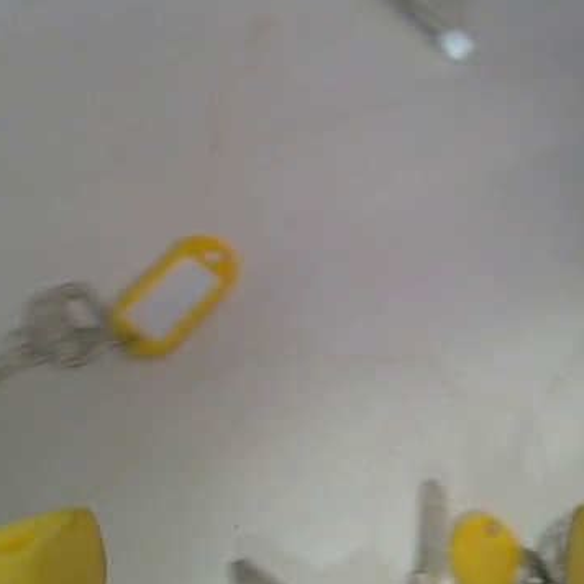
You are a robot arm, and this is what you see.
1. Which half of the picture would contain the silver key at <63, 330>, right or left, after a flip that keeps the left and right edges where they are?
left
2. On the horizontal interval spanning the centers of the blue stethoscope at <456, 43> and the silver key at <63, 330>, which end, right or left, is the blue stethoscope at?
right
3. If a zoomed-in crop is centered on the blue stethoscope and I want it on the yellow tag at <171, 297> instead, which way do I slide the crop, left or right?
left
